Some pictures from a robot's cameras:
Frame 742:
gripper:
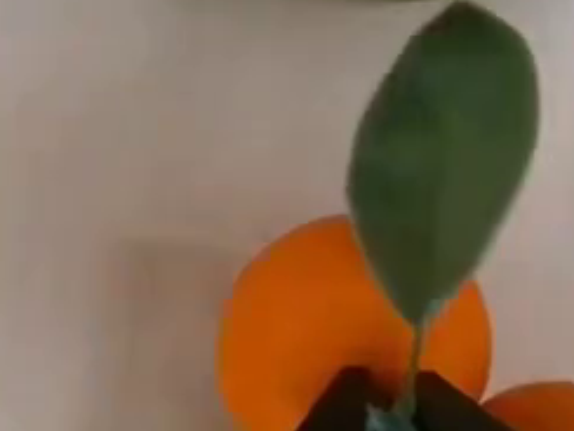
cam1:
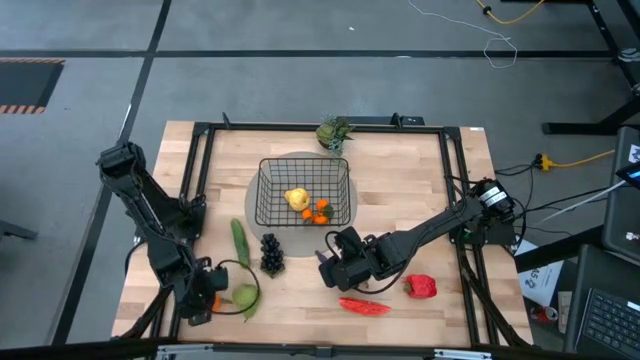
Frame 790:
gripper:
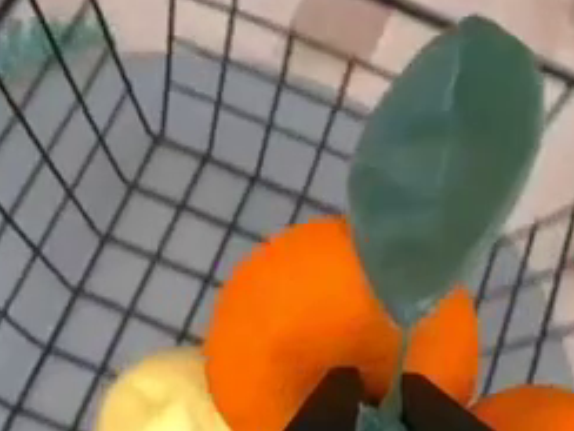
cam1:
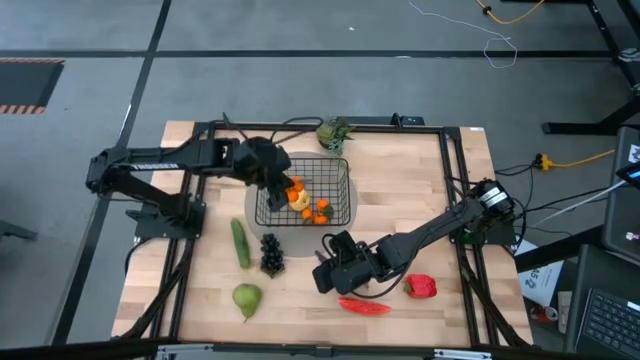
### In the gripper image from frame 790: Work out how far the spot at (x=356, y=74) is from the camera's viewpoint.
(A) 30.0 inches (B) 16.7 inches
(B)

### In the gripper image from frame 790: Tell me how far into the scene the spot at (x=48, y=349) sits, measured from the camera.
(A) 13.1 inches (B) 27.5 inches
(A)

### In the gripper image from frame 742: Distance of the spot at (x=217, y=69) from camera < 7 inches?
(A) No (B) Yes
(B)

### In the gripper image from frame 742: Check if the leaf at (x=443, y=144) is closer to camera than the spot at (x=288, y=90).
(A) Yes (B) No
(A)

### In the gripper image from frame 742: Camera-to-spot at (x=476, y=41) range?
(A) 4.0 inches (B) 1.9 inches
(A)

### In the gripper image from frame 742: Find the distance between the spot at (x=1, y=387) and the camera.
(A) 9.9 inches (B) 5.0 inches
(B)

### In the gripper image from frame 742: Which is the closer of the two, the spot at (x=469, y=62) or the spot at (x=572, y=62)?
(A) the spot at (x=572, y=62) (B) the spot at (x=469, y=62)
(B)

